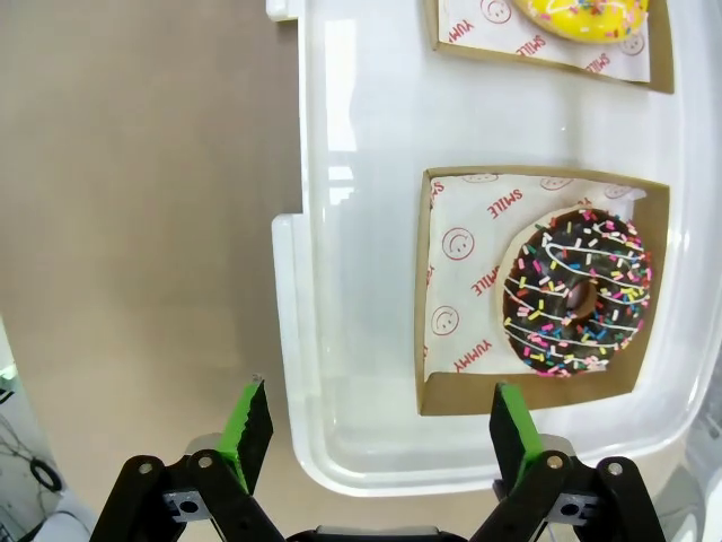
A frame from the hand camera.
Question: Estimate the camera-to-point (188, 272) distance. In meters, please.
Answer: About 0.231 m.

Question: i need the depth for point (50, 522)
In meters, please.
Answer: Close to 1.121 m.

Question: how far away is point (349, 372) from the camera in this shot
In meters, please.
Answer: It's 0.237 m away.

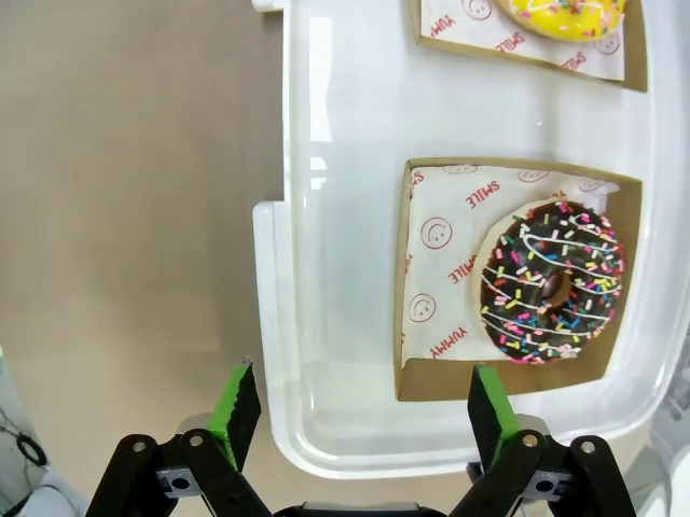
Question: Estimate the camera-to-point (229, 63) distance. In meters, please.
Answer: About 0.189 m.

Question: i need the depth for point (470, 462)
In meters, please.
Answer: Close to 0.241 m.

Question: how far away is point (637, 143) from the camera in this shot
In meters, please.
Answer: It's 0.197 m away.

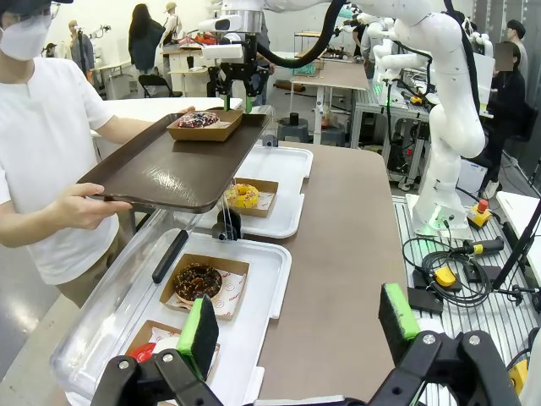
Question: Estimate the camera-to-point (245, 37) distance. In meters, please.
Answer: About 0.528 m.

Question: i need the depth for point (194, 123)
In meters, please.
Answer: Close to 0.634 m.

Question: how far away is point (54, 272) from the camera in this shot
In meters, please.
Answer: It's 0.623 m away.

